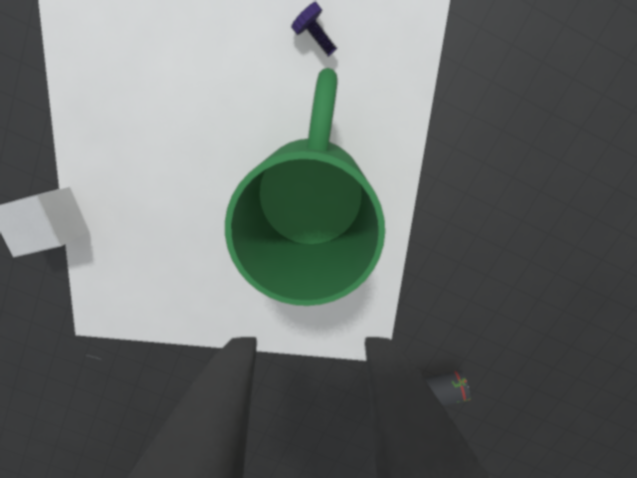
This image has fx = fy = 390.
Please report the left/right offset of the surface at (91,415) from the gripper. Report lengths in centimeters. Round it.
Left by 18 centimeters
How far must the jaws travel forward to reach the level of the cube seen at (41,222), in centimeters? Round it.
~11 centimeters
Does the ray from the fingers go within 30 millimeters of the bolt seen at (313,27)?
No
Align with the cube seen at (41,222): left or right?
Left
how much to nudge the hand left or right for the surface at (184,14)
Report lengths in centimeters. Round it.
Left by 7 centimeters
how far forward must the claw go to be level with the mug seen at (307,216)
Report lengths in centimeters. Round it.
~13 centimeters
